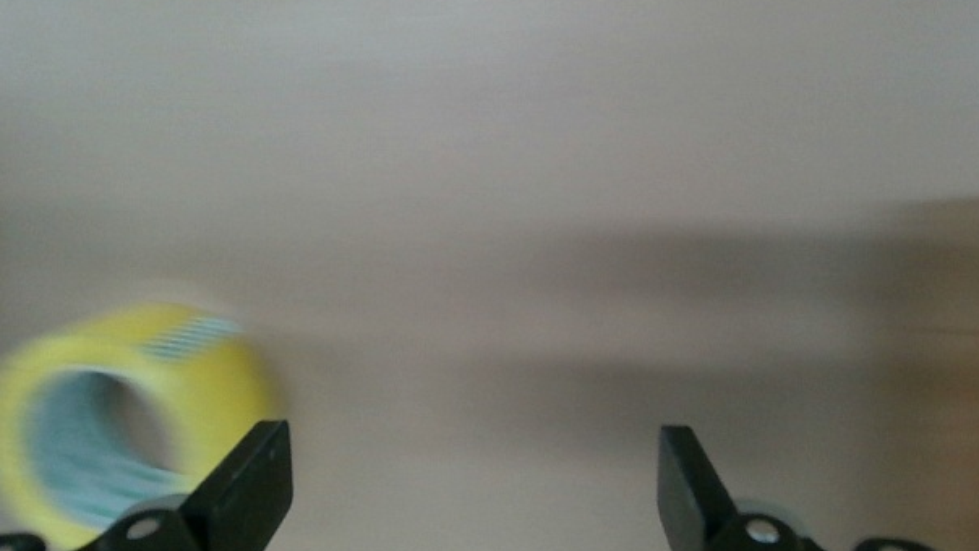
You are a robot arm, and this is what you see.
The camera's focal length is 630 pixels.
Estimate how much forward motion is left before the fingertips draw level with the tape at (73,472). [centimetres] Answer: about 13.9 cm
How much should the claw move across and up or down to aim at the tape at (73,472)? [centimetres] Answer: left: 21.2 cm; down: 8.7 cm
